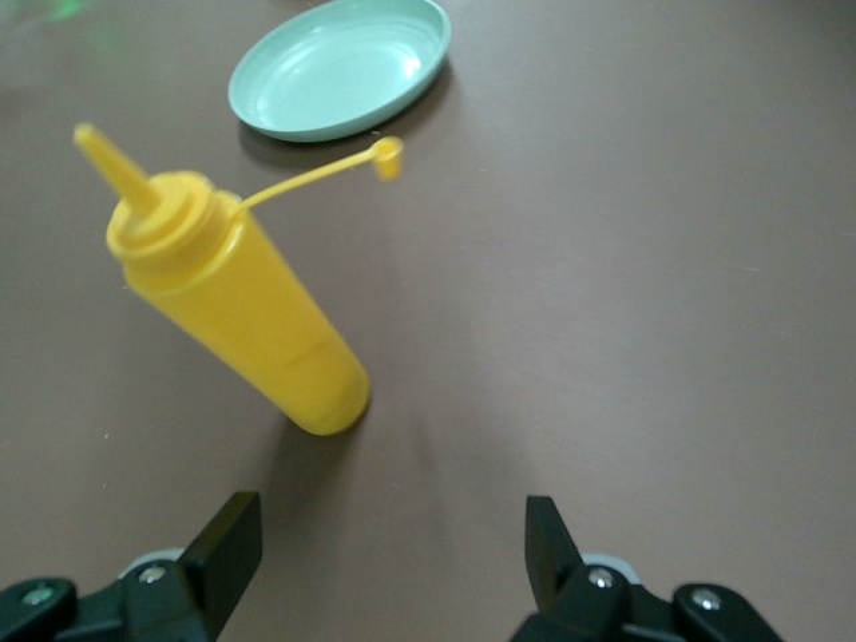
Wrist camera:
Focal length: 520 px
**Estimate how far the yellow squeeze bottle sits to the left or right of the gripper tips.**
Left 2.5 in

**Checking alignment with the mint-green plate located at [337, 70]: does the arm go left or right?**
Left

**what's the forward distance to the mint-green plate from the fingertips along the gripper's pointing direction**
13.1 in

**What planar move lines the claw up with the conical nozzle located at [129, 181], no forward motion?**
Left 3.1 in, up 4.0 in

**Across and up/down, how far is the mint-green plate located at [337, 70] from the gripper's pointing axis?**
Left 2.8 in, up 9.9 in

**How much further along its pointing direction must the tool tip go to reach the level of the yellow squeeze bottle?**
0.4 in

